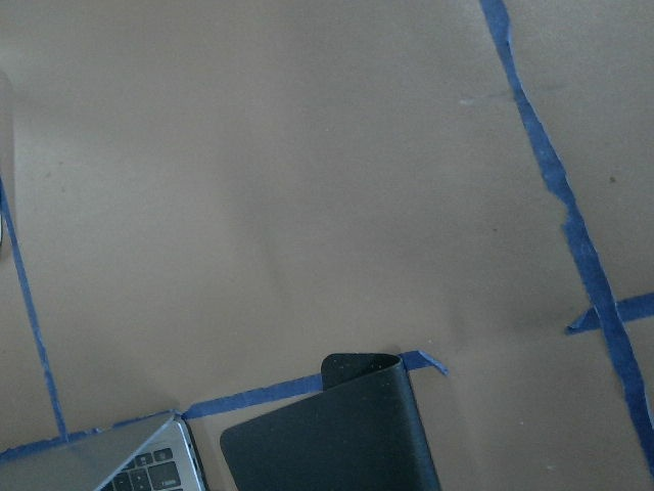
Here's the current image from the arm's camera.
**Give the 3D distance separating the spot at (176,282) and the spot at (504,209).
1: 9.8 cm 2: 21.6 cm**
2: 21.6 cm

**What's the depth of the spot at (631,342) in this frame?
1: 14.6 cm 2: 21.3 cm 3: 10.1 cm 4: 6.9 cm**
2: 21.3 cm

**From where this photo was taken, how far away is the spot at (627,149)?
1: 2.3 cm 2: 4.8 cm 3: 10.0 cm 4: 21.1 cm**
4: 21.1 cm

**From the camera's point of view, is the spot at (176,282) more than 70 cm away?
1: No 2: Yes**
1: No

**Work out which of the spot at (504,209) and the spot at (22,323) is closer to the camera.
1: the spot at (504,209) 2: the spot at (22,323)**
1: the spot at (504,209)

